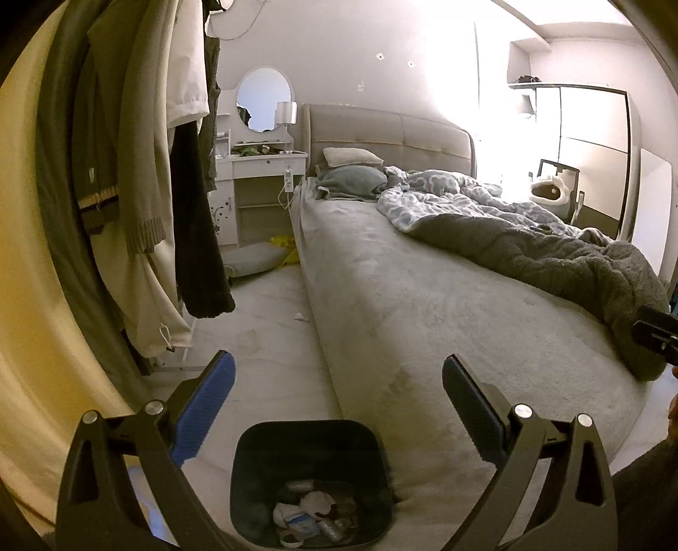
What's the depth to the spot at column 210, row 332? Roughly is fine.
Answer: 96 cm
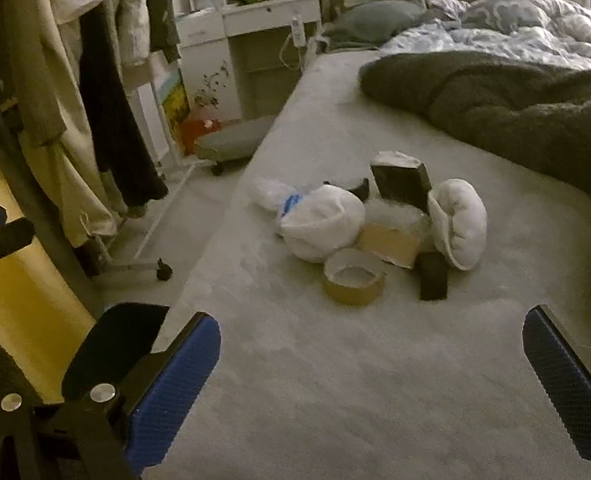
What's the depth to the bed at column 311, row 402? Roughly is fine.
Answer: 22 cm
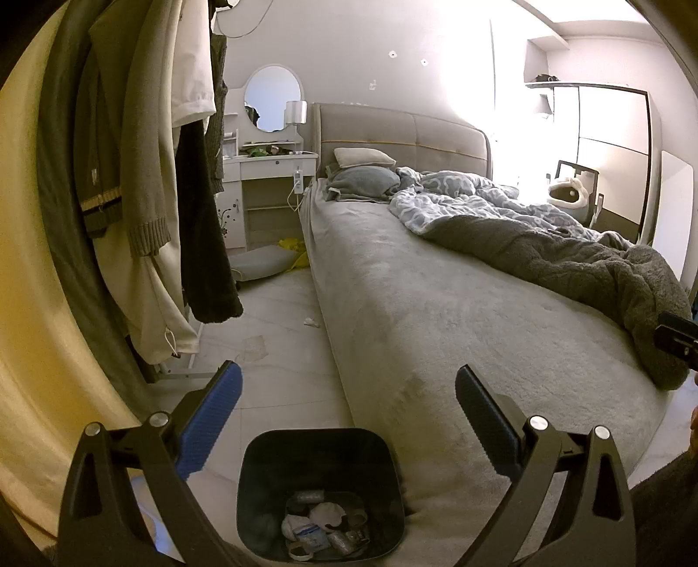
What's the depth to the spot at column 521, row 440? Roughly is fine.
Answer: 6 cm
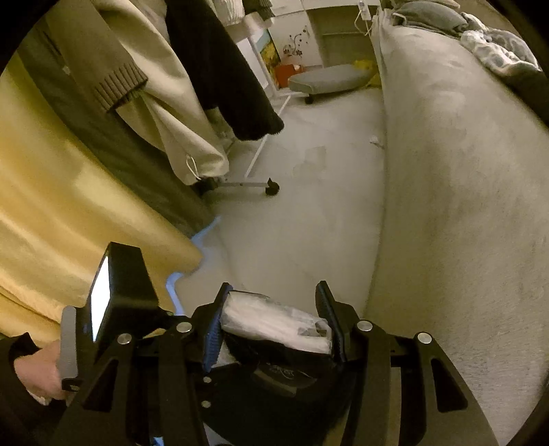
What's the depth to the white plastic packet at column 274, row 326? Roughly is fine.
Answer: 8 cm
